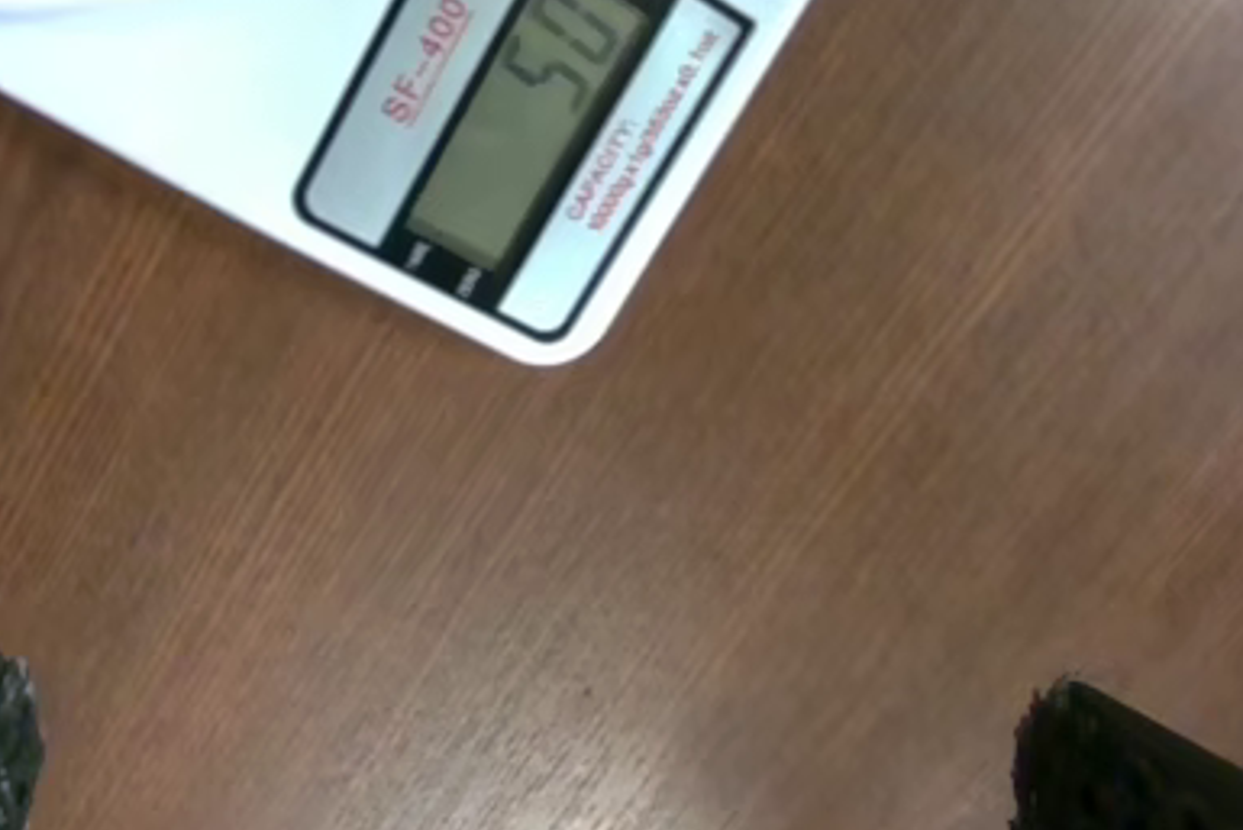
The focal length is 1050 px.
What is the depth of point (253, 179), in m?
0.18
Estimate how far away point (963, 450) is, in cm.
22.5
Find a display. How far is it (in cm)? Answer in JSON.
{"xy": [579, 33], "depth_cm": 17.8}
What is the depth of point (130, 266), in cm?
20.4
